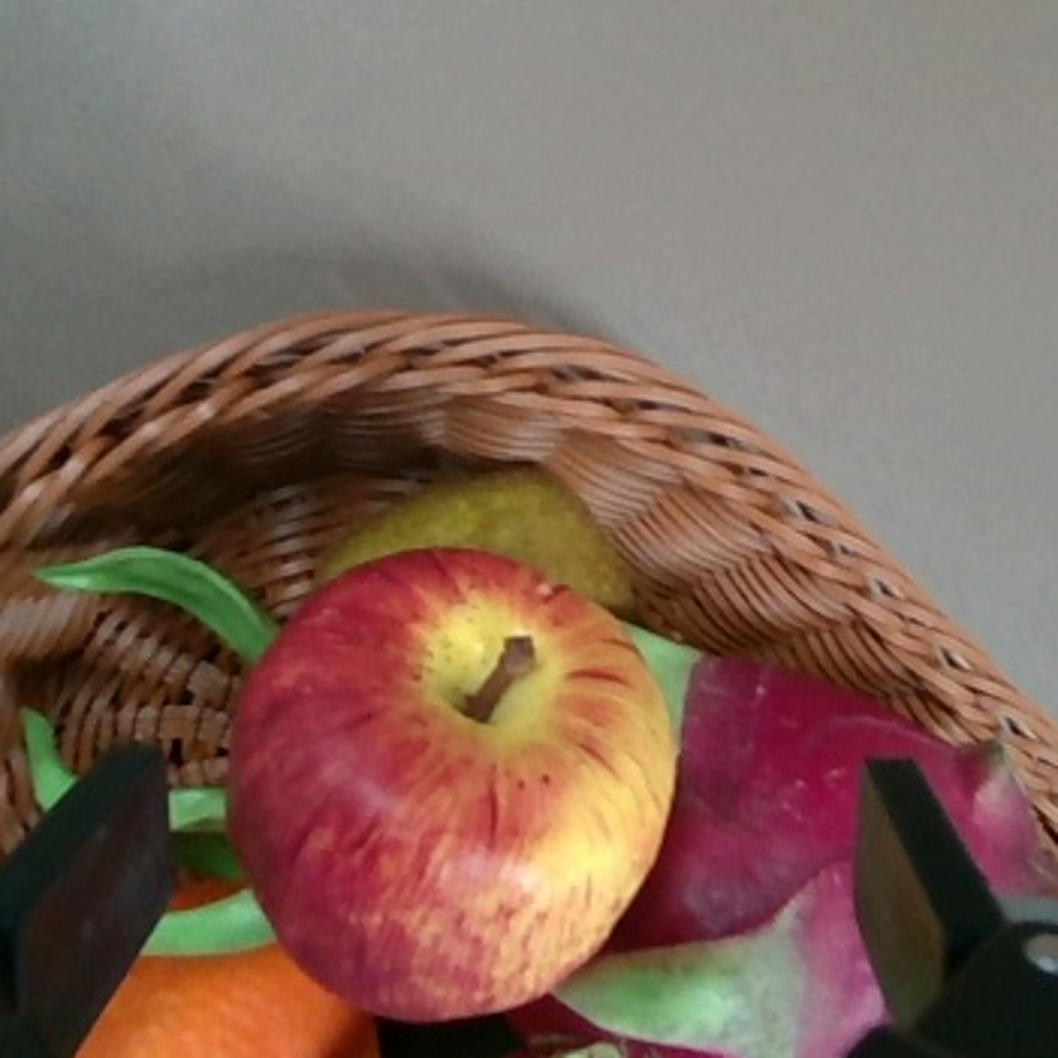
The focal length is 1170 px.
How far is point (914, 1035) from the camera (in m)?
0.089
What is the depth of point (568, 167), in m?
0.290
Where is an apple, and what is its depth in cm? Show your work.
Position in the image: (453, 758)
Opposite edges: (326, 985), (555, 584)
Apparent size = sqrt((555 - 326)^2 + (985 - 584)^2) = 462 px
Actual size ≈ 6.7 cm
Depth = focal length * actual size / apparent size = 1170 * 6.7 / 462 = 17.0 cm
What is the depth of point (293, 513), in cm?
26.4
